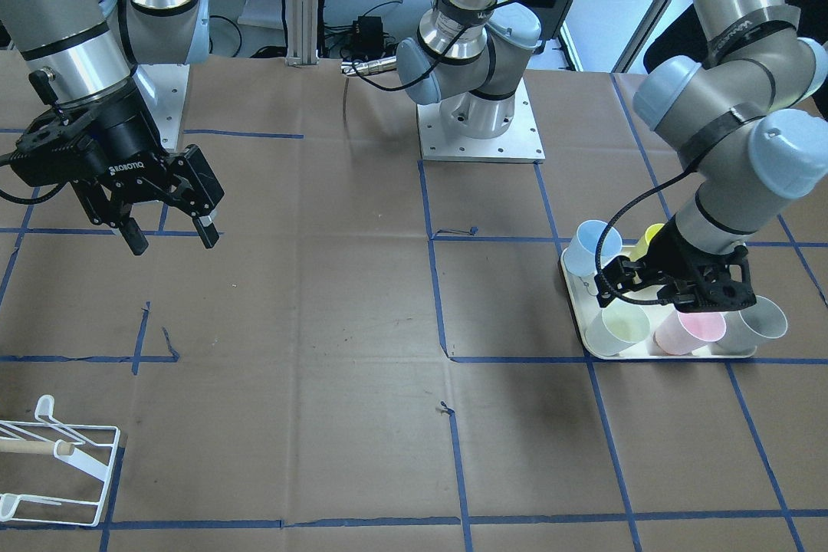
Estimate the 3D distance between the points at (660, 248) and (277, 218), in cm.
61.4
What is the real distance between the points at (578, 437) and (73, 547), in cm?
73.3
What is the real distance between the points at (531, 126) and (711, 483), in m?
0.724
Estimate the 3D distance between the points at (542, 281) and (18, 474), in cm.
87.5
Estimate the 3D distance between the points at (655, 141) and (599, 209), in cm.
25.8
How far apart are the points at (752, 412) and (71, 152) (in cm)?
101.0
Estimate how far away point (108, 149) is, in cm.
47.6
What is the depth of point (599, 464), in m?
0.796
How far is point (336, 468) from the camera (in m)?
0.774
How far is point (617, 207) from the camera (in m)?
1.036
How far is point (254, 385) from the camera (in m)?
0.831
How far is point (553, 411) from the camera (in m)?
0.830
